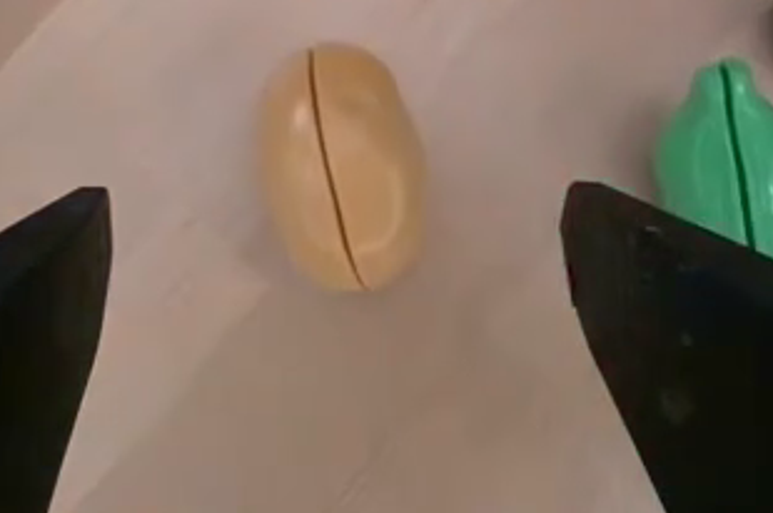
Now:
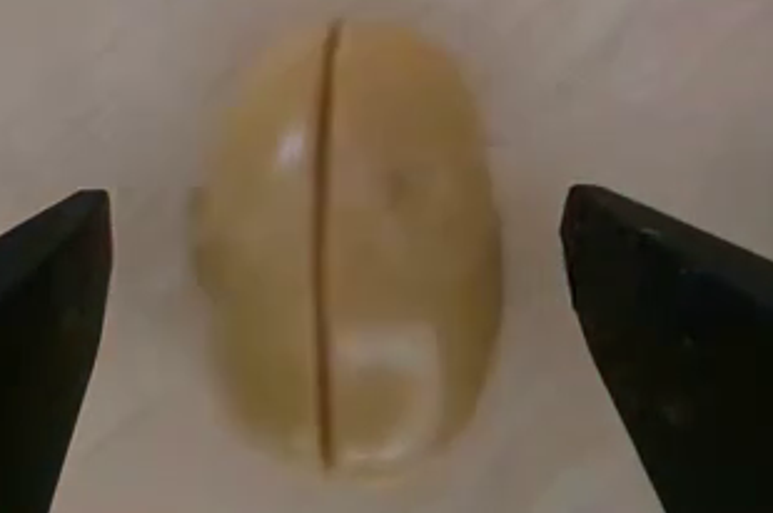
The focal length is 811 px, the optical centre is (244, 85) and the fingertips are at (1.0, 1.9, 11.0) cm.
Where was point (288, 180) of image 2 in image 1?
[303, 129]
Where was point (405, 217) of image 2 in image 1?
[358, 119]
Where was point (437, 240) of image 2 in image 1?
[381, 128]
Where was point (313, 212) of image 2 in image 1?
[316, 139]
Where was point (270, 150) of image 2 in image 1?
[289, 120]
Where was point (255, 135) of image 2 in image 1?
[281, 112]
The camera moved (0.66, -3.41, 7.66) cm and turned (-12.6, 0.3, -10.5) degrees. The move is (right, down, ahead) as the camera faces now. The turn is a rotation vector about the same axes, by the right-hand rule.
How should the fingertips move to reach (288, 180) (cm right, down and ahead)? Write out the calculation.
In image 1: (303, 129)
Lens distortion: small
With the camera's turn undone = (303, 129) rotated by (12.6, -0.3, 10.5) degrees = (307, -40)
Parallax in y = -40 - 180 = -220 px
Pixels from centre = -40 - 85 = -125 px
Depth = (focal length · move down - pixels from centre · move ahead) / parallax = (811 · (-3.41) - (-125) · 7.66) / (-220) = (-2765.51 - (-957.5)) / (-220) = -1808.01 / (-220) = 8.2 cm
Right of the camera = (x - centre x) · depth / focal length = (288 - 244) · 8.2 / 811 = 0.4 cm
Down from the camera = (y - centre y) · depth / focal length = (180 - 85) · 8.2 / 811 = 1.0 cm
From the fingertips = (right, down, depth) - fingertips = (0.4, 1.0, 8.2) - (1.0, 1.9, 11.0) = (-0.6, -0.9, -2.8) cm
Between the fingers? no
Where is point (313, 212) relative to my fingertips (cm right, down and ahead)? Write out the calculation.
In image 1: (316, 139)
Lens distortion: small
With the camera's turn undone = (316, 139) rotated by (12.6, -0.3, 10.5) degrees = (318, -27)
Parallax in y = -27 - 212 = -239 px
Pixels from centre = -27 - 85 = -112 px
Depth = (focal length · move down - pixels from centre · move ahead) / parallax = (811 · (-3.41) - (-112) · 7.66) / (-239) = (-2765.51 - (-857.92)) / (-239) = -1907.59 / (-239) = 8.0 cm
Right of the camera = (x - centre x) · depth / focal length = (313 - 244) · 8.0 / 811 = 0.7 cm
Down from the camera = (y - centre y) · depth / focal length = (212 - 85) · 8.0 / 811 = 1.3 cm
From the fingertips = (right, down, depth) - fingertips = (0.7, 1.3, 8.0) - (1.0, 1.9, 11.0) = (-0.3, -0.6, -3.0) cm
Between the fingers? maybe
